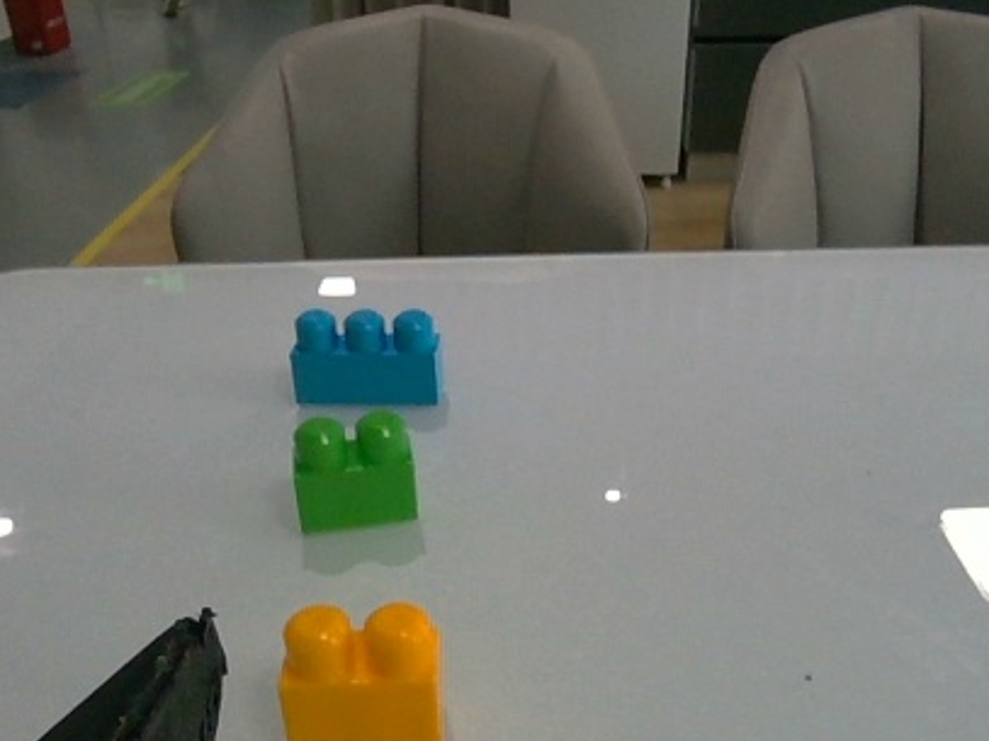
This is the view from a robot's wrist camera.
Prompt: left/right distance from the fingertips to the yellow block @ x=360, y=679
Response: Roughly 6.3 centimeters left for the yellow block @ x=360, y=679.

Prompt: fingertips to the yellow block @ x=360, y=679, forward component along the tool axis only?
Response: 19.6 centimeters along the approach axis.

